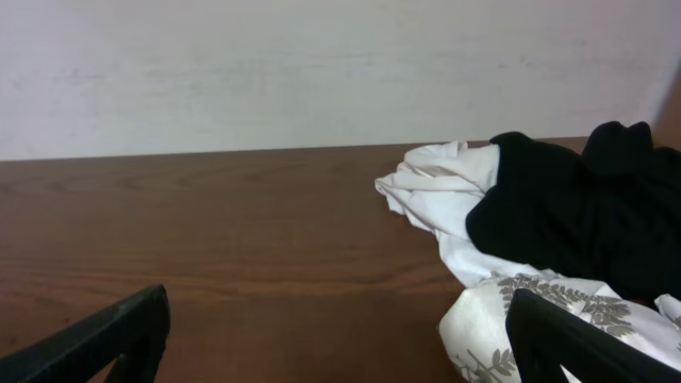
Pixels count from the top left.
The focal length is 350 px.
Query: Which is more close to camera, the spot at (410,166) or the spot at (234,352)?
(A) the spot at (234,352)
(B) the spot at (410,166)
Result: A
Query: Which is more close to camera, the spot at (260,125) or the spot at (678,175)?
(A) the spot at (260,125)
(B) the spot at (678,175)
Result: B
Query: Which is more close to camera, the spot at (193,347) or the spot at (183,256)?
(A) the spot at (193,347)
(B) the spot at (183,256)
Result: A
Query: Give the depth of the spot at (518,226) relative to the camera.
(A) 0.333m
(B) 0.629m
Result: A
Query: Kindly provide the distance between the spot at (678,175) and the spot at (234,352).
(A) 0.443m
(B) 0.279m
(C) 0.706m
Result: A
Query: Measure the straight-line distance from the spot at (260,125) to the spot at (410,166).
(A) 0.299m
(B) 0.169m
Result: A
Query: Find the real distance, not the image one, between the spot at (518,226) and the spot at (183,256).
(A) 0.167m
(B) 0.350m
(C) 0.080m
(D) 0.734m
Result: B
